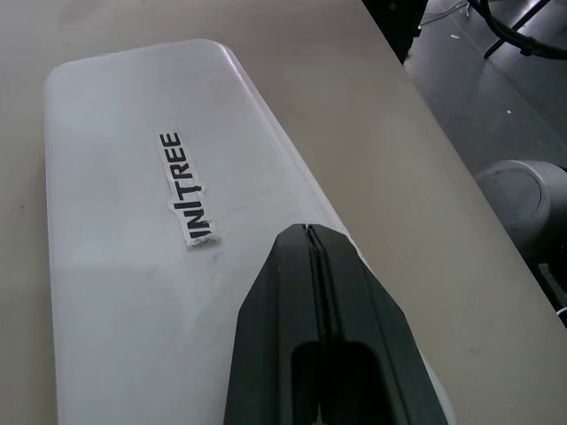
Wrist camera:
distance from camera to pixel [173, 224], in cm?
I'd estimate 11.1 centimetres.
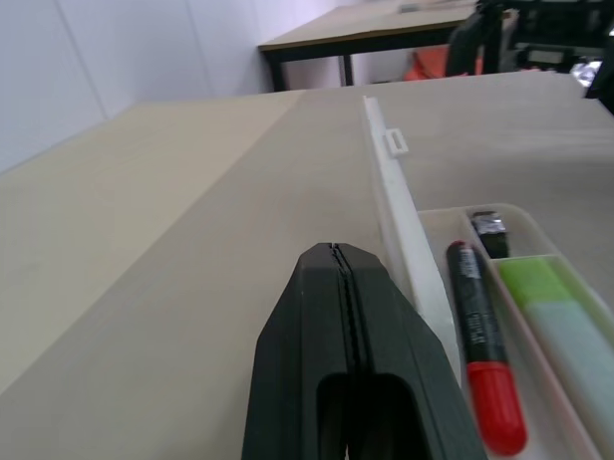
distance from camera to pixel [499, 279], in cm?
I'd estimate 20.8 centimetres.
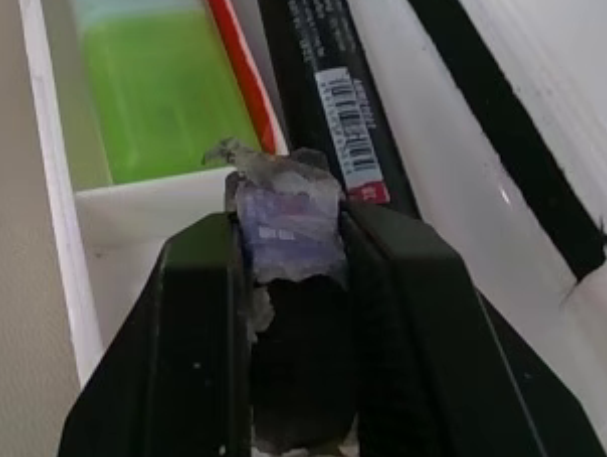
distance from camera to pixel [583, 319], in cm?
I'd estimate 14.6 centimetres.
